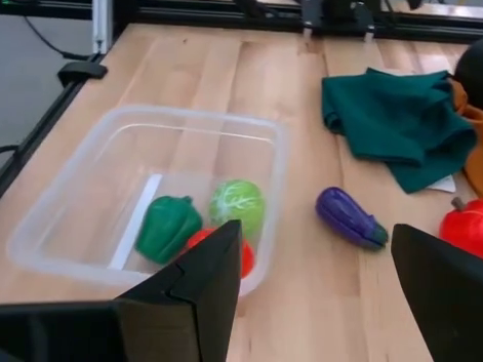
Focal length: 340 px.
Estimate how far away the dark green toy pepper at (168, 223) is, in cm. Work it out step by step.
True size ≈ 5.8 cm
Endpoints: (140, 254), (191, 199)
Size in pixels = sqrt((191 - 140)^2 + (254 - 199)^2) = 75 px
Distance from the camera = focal length * true size / size in pixels = 340 * 5.8 / 75 = 26.3 cm
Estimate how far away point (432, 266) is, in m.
0.08
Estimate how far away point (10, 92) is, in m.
0.44
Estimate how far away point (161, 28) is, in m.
0.57
